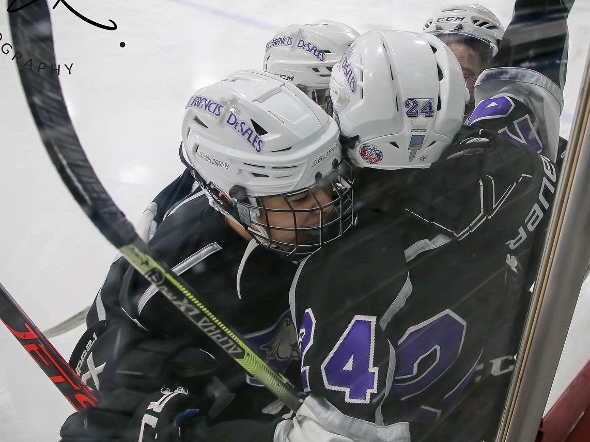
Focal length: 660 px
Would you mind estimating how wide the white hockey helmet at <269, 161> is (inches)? I'd estimate 9.0 in.
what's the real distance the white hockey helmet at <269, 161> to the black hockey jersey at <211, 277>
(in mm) 207 mm or so.
